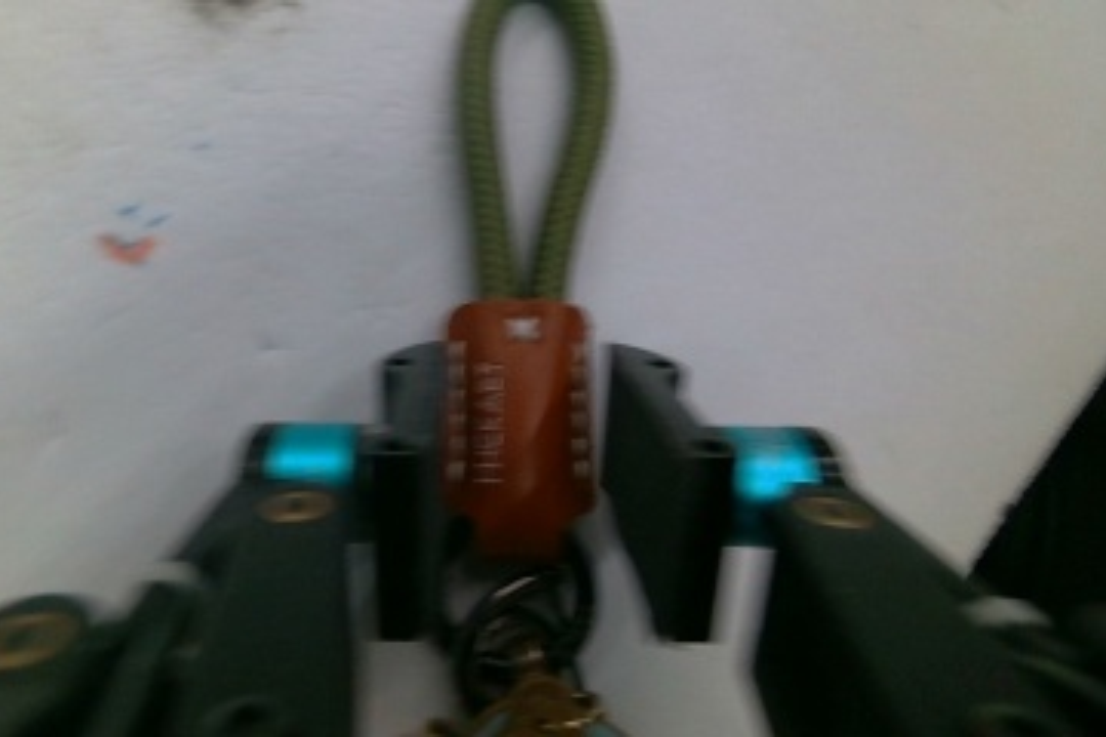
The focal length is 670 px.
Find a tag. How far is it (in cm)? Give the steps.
Position in the image: (517, 437)
Edge pixels: (519, 302), (519, 557)
Size in pixels = 557 - 302 = 255 px
Actual size ≈ 3.5 cm
Distance from the camera = focal length × actual size / size in pixels = 670 × 3.5 / 255 = 9.2 cm
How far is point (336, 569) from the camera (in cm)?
6.0
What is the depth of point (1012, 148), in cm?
13.4
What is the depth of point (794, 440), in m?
0.079
